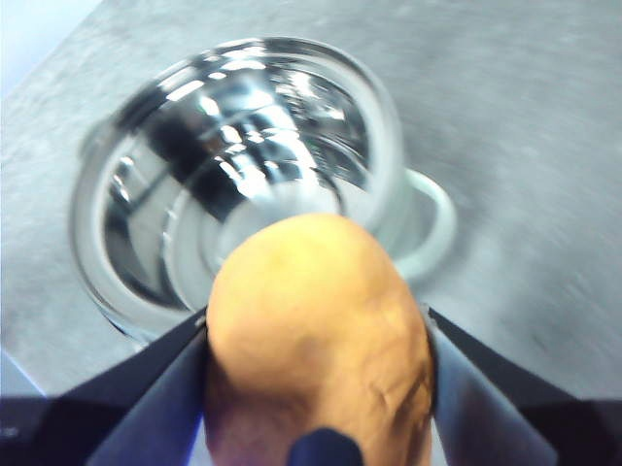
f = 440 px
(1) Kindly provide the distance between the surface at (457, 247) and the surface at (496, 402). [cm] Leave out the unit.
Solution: 31.6
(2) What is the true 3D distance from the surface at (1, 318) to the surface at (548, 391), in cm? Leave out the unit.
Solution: 55.8
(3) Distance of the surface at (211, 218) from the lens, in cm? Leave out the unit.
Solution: 40.2
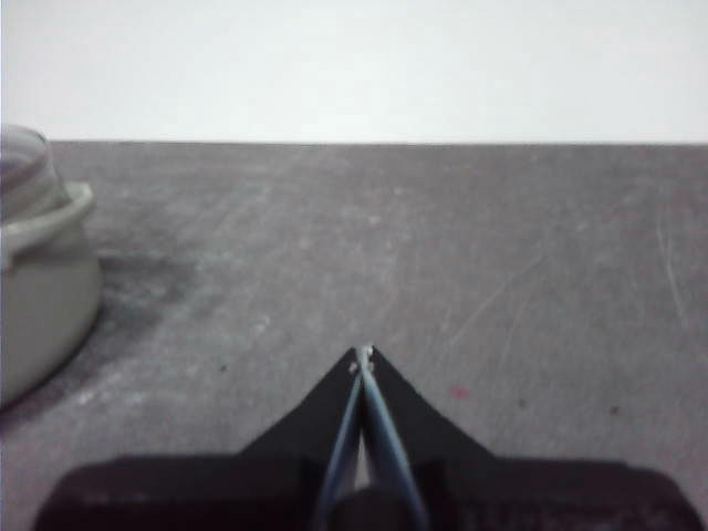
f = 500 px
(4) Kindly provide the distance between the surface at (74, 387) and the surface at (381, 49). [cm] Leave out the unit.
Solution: 58.2
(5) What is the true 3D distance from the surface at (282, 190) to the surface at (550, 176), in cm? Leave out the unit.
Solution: 33.2
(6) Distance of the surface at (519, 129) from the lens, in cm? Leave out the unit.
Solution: 73.3
